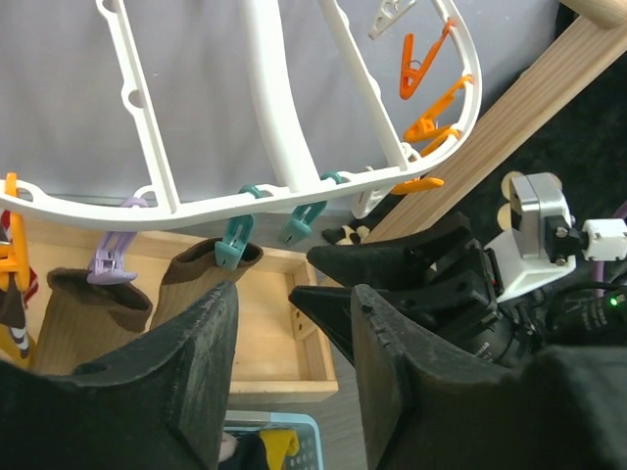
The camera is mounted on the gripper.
If you measured straight from the spot at pixel 93,172 to the spot at pixel 468,435 with a ruler, what would you get, in metres?
0.684 metres.
If you measured straight from the spot at pixel 391,55 to the spot at pixel 503,257 with a ruler, what would you get, in metres?
0.464 metres.
If you measured straight from the spot at pixel 352,228 to the spot at pixel 163,412 with a ruler, what would you get, in metres?
0.845 metres.
From this vantage point, how far off is the spot at pixel 93,172, in metres?
0.627 metres.
